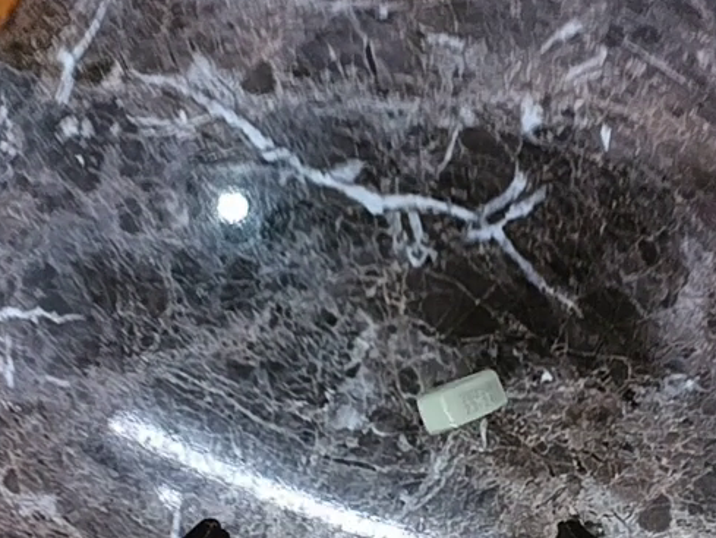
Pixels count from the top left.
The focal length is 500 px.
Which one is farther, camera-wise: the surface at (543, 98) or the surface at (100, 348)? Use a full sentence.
Of the pair the surface at (543, 98) and the surface at (100, 348), the one farther out is the surface at (100, 348).
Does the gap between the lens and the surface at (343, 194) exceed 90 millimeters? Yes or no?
Yes
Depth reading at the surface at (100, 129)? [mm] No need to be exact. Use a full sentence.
The z-distance from the camera to the surface at (100, 129) is 223 millimeters.
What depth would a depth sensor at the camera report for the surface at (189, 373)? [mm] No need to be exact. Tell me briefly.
The depth of the surface at (189, 373) is 204 millimeters.
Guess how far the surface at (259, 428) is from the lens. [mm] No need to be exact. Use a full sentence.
The estimated depth of the surface at (259, 428) from the camera is 196 millimeters.
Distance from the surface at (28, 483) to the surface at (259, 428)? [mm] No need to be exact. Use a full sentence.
From the surface at (259, 428) to the surface at (28, 483) it is 158 millimeters.
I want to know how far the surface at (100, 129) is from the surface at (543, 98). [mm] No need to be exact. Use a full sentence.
Going straight from the surface at (100, 129) to the surface at (543, 98) covers 206 millimeters.
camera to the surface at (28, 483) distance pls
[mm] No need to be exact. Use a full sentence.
In camera coordinates, the surface at (28, 483) has a depth of 223 millimeters.
